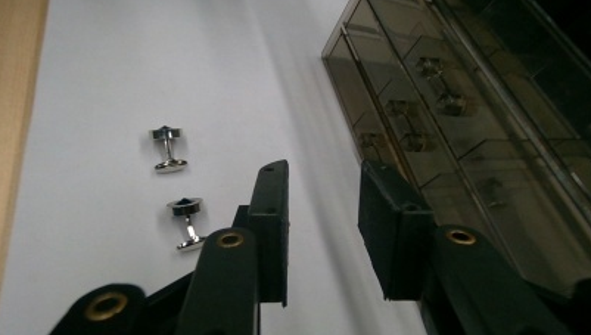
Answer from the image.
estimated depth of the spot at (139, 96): 7.9 in
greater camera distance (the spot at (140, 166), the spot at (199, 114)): the spot at (199, 114)
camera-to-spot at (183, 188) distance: 7.1 in
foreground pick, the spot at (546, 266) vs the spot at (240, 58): the spot at (546, 266)
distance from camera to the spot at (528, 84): 9.6 in
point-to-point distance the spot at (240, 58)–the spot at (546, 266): 8.8 in
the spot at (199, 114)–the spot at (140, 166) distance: 2.0 in
